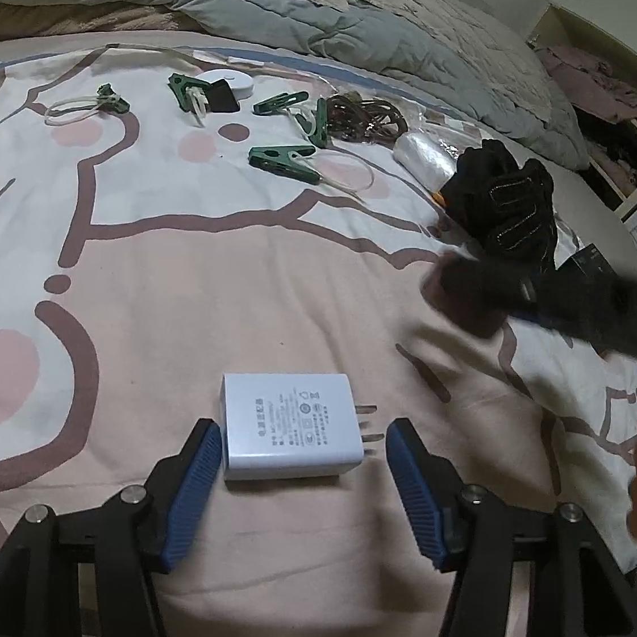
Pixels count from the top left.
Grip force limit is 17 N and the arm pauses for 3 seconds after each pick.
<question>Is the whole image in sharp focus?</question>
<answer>No, the dark object at right is blurred.</answer>
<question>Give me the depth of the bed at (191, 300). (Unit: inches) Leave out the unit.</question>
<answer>5.8</answer>
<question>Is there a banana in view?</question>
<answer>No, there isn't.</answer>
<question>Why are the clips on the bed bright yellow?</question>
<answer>The clips on the bed are green, not yellow.</answer>
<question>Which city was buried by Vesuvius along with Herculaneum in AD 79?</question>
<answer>Pompeii was buried by the eruption of Vesuvius in AD 79.</answer>
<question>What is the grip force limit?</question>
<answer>The grip force limit is 17 N.</answer>
